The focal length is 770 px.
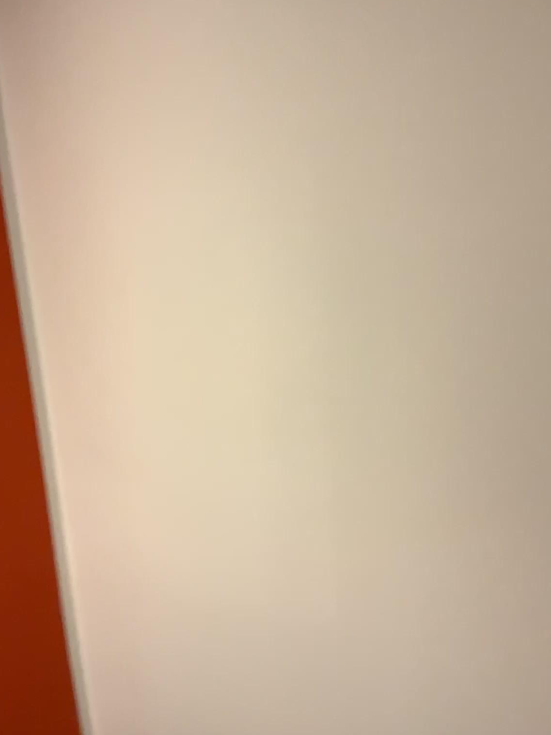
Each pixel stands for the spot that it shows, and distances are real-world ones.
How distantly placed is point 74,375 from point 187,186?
0.47 m

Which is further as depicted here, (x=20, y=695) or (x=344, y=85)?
(x=20, y=695)

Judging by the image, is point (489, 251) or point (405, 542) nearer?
point (489, 251)

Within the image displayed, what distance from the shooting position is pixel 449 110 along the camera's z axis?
1023 millimetres

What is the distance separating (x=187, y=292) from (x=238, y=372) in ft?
0.54

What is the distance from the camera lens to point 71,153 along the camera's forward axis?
4.56 feet

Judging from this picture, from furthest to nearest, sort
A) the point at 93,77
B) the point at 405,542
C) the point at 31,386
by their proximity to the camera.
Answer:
1. the point at 31,386
2. the point at 93,77
3. the point at 405,542

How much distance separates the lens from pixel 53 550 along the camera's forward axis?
5.39 ft

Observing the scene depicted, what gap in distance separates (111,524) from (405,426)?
69cm

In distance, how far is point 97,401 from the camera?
4.91 feet

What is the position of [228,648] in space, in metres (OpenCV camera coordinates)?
(-0.09, 0.52, 1.47)

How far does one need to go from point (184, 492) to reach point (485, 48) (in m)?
0.90

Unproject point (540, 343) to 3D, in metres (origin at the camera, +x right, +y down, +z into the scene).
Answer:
(0.35, -0.03, 1.03)

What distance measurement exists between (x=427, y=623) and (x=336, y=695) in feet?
0.81

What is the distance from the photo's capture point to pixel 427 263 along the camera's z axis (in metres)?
1.09

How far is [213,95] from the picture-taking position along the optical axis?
1.21m

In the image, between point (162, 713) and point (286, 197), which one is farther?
point (162, 713)

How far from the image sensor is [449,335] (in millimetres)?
1097

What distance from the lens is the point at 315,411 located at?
4.09 feet

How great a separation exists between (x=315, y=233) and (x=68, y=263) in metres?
0.54

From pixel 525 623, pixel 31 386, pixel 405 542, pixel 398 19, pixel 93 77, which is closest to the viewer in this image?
pixel 398 19

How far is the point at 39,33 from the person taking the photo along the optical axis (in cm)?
137

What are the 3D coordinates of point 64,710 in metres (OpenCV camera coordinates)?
(-0.46, 0.74, 1.70)
